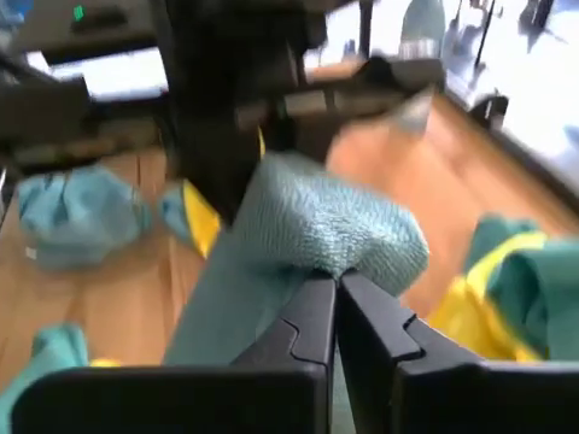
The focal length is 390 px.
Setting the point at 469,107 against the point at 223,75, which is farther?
the point at 469,107

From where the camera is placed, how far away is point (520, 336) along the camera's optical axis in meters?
0.328

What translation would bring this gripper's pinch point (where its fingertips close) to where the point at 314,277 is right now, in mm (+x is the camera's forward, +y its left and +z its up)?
(-13, 8, 4)

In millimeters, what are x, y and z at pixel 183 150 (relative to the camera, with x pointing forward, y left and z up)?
(143, 38, 24)

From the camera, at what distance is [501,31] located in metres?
3.025

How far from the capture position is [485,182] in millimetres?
533

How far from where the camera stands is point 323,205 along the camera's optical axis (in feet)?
0.396

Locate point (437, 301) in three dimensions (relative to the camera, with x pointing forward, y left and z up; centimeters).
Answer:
(41.2, -15.8, -9.1)

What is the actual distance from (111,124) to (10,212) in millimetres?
540

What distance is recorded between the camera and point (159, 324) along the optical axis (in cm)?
42.1

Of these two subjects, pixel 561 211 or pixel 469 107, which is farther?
pixel 469 107

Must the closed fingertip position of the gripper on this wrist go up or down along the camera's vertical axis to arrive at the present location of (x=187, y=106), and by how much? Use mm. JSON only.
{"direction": "up", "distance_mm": 59}

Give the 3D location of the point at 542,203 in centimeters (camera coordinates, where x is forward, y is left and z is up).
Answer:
(49.6, -32.9, 1.8)

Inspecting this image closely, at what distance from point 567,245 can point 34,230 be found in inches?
21.27

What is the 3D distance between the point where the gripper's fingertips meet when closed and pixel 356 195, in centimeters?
3.5

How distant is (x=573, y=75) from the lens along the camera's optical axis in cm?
251.4

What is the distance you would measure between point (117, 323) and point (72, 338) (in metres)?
0.051

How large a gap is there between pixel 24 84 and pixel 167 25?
2.06 inches

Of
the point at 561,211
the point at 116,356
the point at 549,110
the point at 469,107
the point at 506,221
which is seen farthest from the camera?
the point at 549,110

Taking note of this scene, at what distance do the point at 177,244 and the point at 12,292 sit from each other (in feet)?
0.643

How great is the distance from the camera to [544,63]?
8.731 ft

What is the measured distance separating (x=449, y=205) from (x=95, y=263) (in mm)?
455

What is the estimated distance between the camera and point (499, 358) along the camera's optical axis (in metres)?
0.318

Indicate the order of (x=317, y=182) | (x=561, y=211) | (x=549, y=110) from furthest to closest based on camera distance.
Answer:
1. (x=549, y=110)
2. (x=561, y=211)
3. (x=317, y=182)

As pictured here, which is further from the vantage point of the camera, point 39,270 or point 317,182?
point 39,270

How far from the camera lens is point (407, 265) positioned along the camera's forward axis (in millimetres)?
120

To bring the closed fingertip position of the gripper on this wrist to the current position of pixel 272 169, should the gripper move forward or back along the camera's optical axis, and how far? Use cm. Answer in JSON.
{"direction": "forward", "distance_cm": 2.8}
